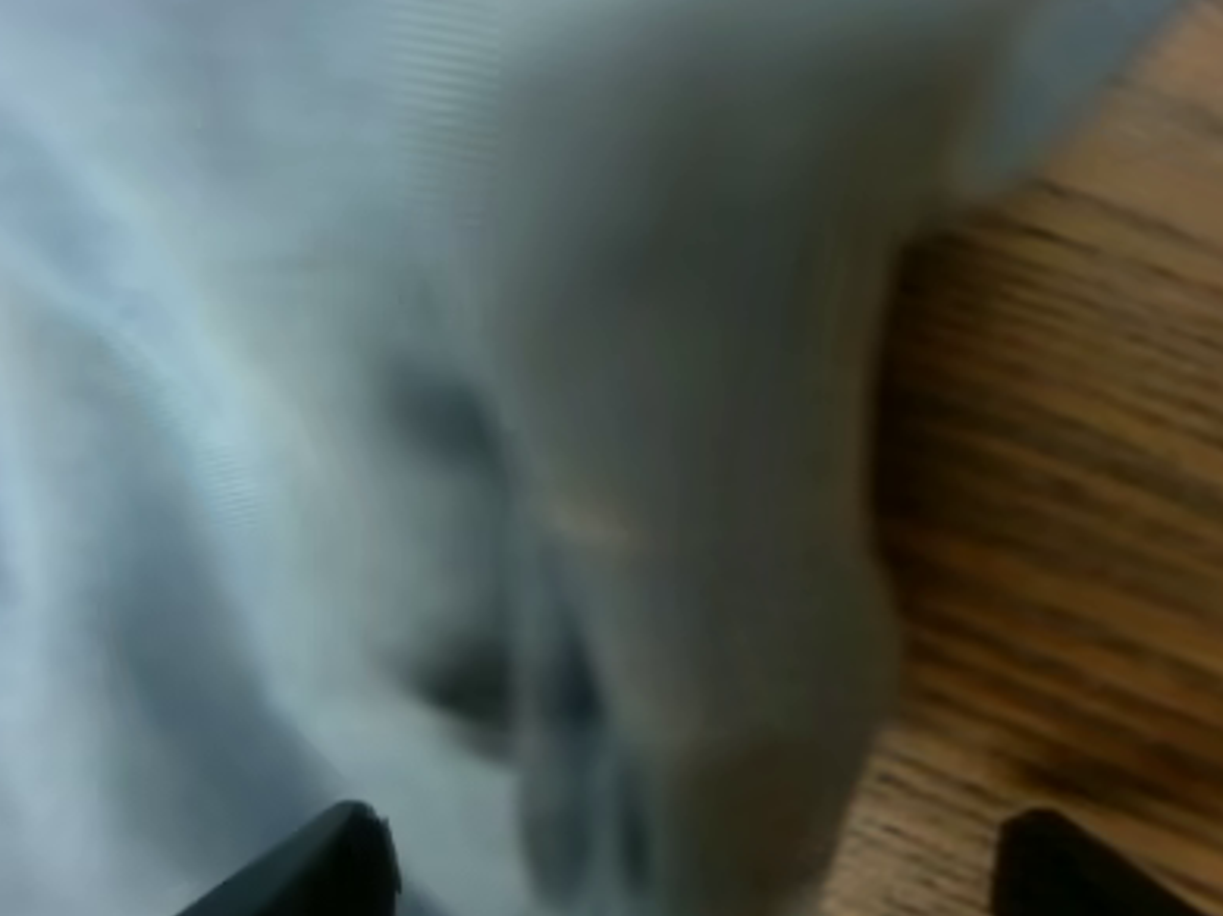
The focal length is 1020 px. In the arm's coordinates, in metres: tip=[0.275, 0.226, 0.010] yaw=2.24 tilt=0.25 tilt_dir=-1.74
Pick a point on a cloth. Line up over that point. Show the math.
Cloth: at (293, 261)
Where the gripper would land: (712, 781)
Error right in the image ≈ -0.044 m
Error up in the image ≈ 0.054 m
Image right, in the arm's axes = (cos(yaw), sin(yaw)) = (cos(2.24), sin(2.24)) = (-0.620, 0.784)
Image up, in the arm's axes = (-sin(yaw), cos(yaw)) = (-0.784, -0.620)
Move = error right × image right + error up × image up = -0.044 × (-0.620, 0.784) + 0.054 × (-0.784, -0.620) = (-0.015, -0.068) m
Goal = tip + move = (0.275, 0.226) + (-0.015, -0.068) = (0.260, 0.158) m
Length of the move = √((-0.015)² + (-0.068)²) = 0.070 m
Lined up to begin with (within 0.02 m)? 0.070 ≥ 0.02, so no
